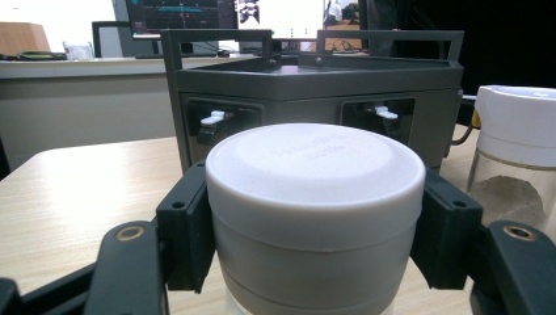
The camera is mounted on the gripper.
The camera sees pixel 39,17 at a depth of 3.078 m.
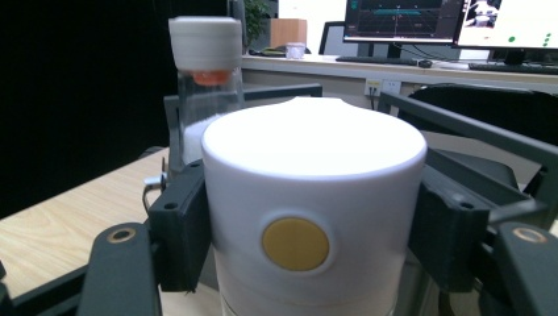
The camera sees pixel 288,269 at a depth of 0.068 m.
